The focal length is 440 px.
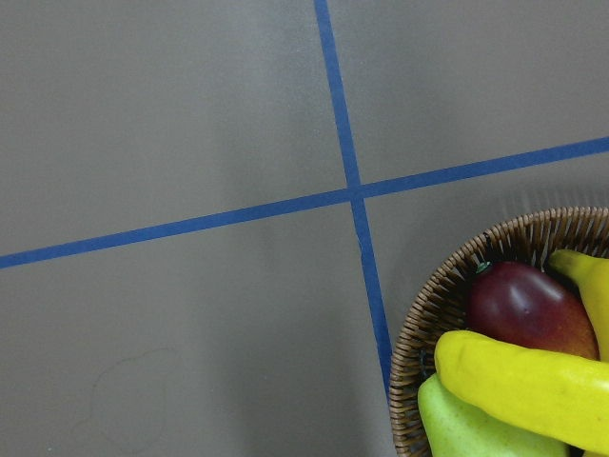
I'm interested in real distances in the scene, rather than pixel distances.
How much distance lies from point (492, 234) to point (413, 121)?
0.103 m

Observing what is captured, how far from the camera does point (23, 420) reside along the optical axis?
34.4cm

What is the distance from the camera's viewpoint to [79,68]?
365 millimetres

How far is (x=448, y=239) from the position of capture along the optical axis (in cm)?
31.0

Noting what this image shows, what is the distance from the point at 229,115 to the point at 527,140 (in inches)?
8.63

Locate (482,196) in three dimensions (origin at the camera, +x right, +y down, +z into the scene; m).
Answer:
(0.125, -0.021, 0.309)

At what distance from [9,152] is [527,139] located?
1.341 feet

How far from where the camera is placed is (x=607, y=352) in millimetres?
221

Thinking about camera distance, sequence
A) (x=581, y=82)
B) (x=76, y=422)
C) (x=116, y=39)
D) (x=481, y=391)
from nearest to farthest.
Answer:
(x=481, y=391) < (x=581, y=82) < (x=76, y=422) < (x=116, y=39)

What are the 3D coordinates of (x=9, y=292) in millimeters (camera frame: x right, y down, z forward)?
(-241, 54, 356)

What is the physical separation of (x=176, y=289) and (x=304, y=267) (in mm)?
100

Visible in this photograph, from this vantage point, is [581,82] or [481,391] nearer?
[481,391]

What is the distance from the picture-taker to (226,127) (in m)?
0.341

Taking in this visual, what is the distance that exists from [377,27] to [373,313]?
213mm

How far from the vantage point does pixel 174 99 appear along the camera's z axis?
0.350 meters

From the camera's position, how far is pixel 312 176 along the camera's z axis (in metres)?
0.328

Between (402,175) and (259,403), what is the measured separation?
195mm

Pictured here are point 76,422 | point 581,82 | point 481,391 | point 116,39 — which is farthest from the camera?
point 116,39

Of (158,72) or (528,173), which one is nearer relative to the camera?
(528,173)

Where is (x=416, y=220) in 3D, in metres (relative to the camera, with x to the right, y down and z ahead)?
(0.080, -0.005, 0.314)

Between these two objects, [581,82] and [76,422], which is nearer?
[581,82]

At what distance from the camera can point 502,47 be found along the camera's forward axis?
1.037 ft

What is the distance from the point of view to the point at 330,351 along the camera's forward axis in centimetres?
31.5
